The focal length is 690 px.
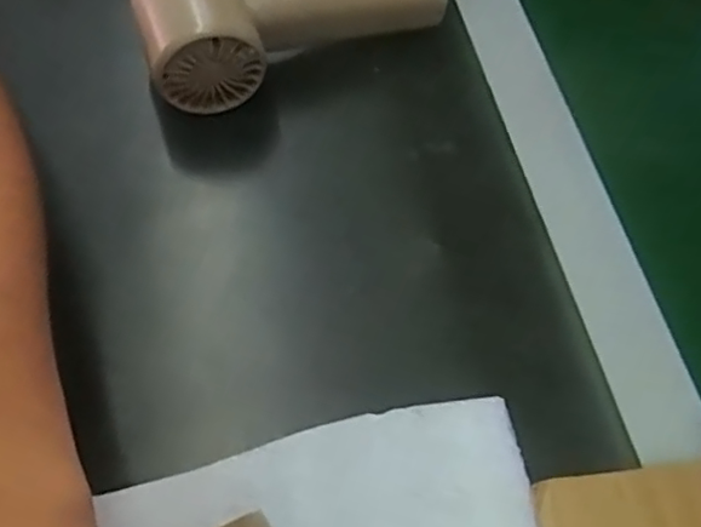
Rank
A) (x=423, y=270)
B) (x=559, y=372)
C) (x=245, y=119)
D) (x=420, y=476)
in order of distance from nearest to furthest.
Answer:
1. (x=420, y=476)
2. (x=559, y=372)
3. (x=423, y=270)
4. (x=245, y=119)

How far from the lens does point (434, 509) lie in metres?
0.258

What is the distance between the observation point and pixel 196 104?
34.6 centimetres

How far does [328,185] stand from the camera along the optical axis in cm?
34.3

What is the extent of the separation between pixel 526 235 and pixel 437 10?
0.136 m

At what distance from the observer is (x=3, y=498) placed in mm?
151

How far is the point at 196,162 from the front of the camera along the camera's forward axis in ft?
1.158

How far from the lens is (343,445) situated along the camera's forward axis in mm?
264

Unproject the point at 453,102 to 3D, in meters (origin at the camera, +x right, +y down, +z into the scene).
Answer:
(0.055, -0.086, 0.373)

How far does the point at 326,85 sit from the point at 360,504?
0.217 m

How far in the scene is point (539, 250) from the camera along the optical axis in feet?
1.037

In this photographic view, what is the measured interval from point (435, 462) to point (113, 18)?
0.379 meters

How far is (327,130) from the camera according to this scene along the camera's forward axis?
358 mm

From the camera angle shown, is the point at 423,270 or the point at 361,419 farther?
the point at 423,270

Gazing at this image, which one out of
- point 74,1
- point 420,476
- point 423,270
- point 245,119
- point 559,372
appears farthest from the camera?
point 74,1

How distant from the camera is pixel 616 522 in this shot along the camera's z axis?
0.252 metres

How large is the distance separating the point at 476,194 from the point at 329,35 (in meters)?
0.117

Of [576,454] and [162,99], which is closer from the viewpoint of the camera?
[576,454]

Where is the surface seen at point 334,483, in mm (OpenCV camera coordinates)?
(-6, 82, 258)

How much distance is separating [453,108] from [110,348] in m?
0.211

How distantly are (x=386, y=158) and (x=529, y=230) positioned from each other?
80mm

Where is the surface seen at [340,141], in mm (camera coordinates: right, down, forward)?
(-5, -63, 356)

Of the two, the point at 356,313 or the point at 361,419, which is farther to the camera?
the point at 356,313
